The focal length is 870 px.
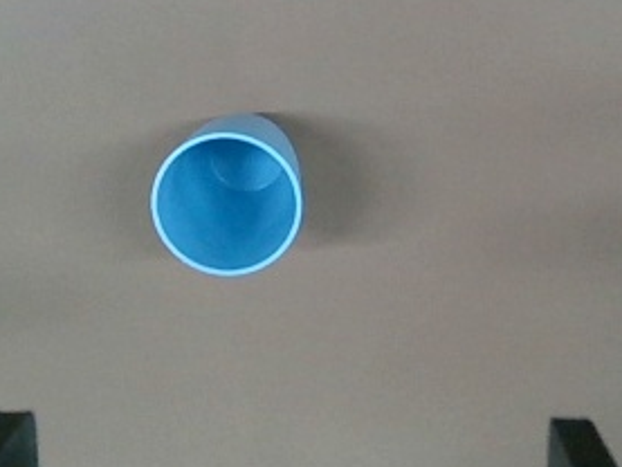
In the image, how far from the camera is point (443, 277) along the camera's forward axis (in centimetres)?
57.6

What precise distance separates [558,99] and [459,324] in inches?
6.43

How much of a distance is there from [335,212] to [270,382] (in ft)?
0.429

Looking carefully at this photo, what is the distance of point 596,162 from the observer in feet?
1.778

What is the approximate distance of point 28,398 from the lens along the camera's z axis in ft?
2.062

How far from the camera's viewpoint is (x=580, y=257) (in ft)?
1.853

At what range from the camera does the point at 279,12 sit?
523 mm

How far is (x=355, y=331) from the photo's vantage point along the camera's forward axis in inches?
23.38

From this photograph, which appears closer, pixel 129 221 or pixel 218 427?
pixel 129 221

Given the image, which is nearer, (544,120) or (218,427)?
(544,120)

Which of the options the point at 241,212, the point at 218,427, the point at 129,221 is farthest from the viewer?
the point at 218,427

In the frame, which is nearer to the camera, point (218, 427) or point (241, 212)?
point (241, 212)

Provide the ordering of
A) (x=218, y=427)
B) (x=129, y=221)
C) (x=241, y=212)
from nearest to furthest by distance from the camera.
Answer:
1. (x=241, y=212)
2. (x=129, y=221)
3. (x=218, y=427)

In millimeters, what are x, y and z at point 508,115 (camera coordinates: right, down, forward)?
(124, -74, 535)

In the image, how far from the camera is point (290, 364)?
606 mm

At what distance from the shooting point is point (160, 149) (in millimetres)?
559

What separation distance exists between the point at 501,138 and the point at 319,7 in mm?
140

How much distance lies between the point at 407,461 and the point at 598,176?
0.239 m

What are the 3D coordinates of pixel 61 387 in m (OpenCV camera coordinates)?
(-0.170, 0.104, 0.624)

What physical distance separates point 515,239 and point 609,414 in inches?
5.71

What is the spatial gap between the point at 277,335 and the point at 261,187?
107mm

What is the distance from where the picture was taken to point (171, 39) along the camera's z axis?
1.752 ft

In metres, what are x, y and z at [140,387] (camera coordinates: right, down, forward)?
(-0.116, 0.103, 0.619)
